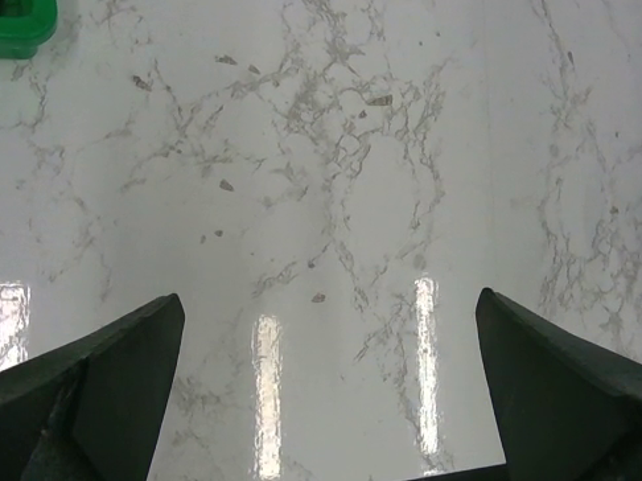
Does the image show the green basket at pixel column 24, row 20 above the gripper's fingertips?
yes
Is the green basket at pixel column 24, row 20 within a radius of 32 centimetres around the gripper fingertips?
yes
